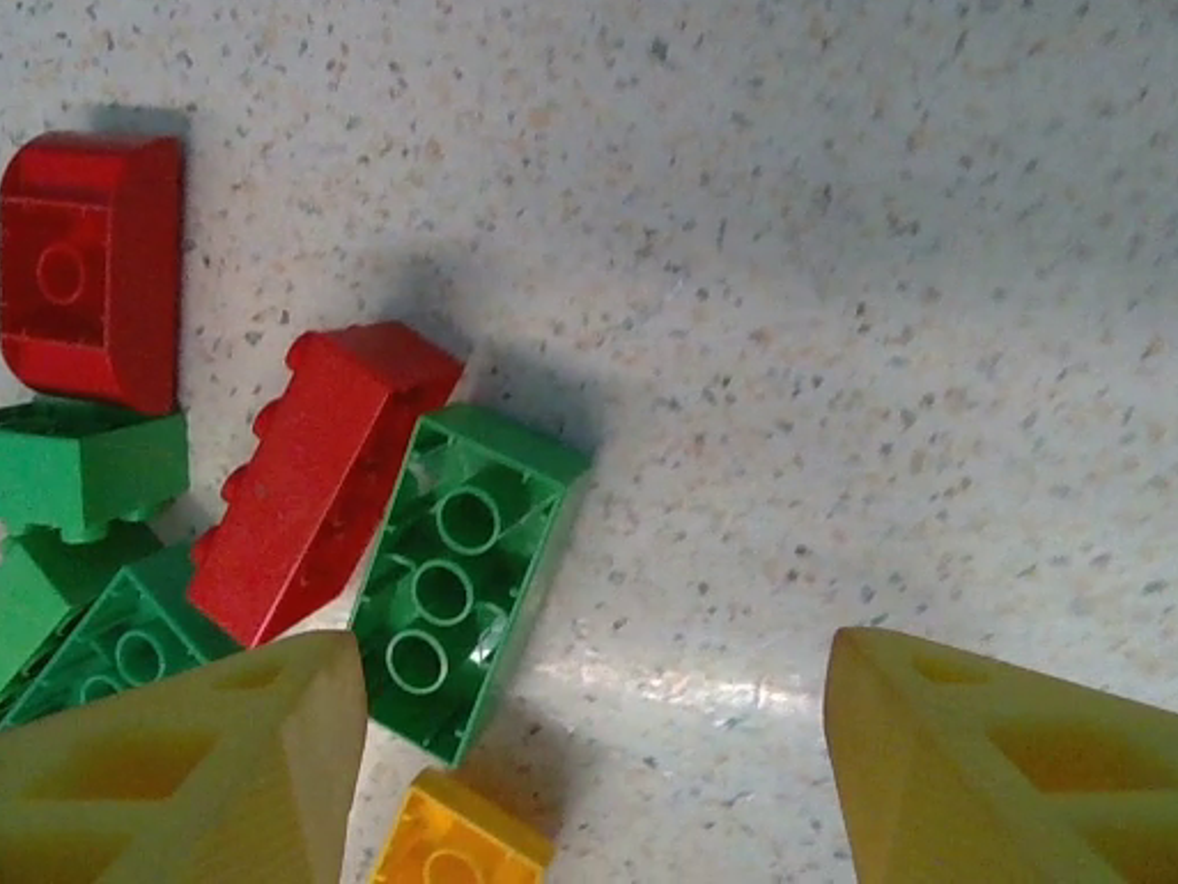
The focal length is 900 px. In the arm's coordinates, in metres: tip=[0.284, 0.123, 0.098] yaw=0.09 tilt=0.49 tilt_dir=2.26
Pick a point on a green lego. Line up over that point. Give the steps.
Green lego: pixel (471, 538)
Where the gripper would land: (719, 491)
Gap right in the image ~ -0.045 m
Gap up in the image ~ -0.007 m
Image right, in the arm's axes = (cos(yaw), sin(yaw)) = (cos(0.09), sin(0.09)) = (0.996, 0.090)
Image up, in the arm's axes = (-sin(yaw), cos(yaw)) = (-0.090, 0.996)
Move = gap right * image right + gap up * image up = -0.045 * (0.996, 0.090) + (-0.007) * (-0.090, 0.996) = (-0.044, -0.011) m
Target = tip + move = (0.284, 0.123) + (-0.044, -0.011) = (0.240, 0.112) m
Length of the move = sqrt((-0.044)**2 + (-0.011)**2) = 0.045 m
Lined up to begin with (within 0.02 m)? 0.045 >= 0.02, so no
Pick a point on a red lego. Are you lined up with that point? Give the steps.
Red lego: pixel (308, 499)
Where the gripper would land: (719, 491)
Gap right in the image ~ -0.072 m
Gap up in the image ~ 0.001 m
Image right, in the arm's axes = (cos(yaw), sin(yaw)) = (cos(0.09), sin(0.09)) = (0.996, 0.090)
Image up, in the arm's axes = (-sin(yaw), cos(yaw)) = (-0.090, 0.996)
Move = gap right * image right + gap up * image up = -0.072 * (0.996, 0.090) + 0.001 * (-0.090, 0.996) = (-0.072, -0.005) m
Target = tip + move = (0.284, 0.123) + (-0.072, -0.005) = (0.212, 0.118) m
Length of the move = sqrt((-0.072)**2 + (-0.005)**2) = 0.072 m
Lined up (within 0.02 m)? 0.072 >= 0.02, so no
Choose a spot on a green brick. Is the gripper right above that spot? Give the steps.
Green brick: pixel (8, 630)
Where the gripper would land: (719, 491)
Gap right in the image ~ -0.151 m
Gap up in the image ~ -0.033 m
Image right, in the arm's axes = (cos(yaw), sin(yaw)) = (cos(0.09), sin(0.09)) = (0.996, 0.090)
Image up, in the arm's axes = (-sin(yaw), cos(yaw)) = (-0.090, 0.996)
Move = gap right * image right + gap up * image up = -0.151 * (0.996, 0.090) + (-0.033) * (-0.090, 0.996) = (-0.147, -0.046) m
Target = tip + move = (0.284, 0.123) + (-0.147, -0.046) = (0.137, 0.077) m
Length of the move = sqrt((-0.147)**2 + (-0.046)**2) = 0.154 m
Lined up (within 0.02 m)? 0.154 >= 0.02, so no
